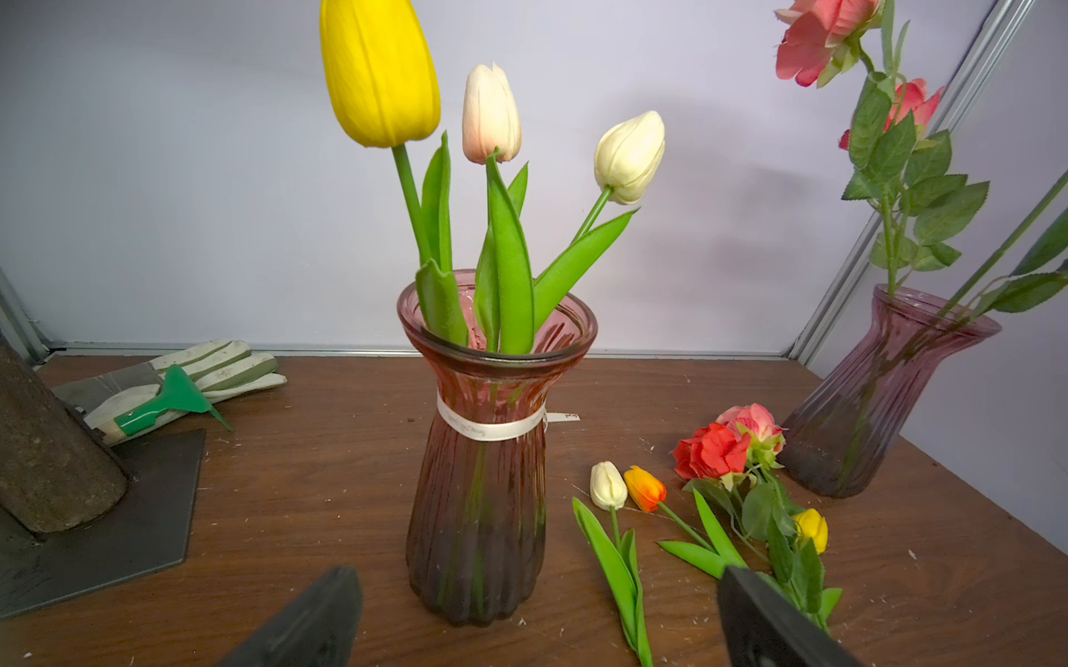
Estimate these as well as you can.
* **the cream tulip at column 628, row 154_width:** 1.3in
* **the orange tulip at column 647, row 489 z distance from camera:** 14.7in
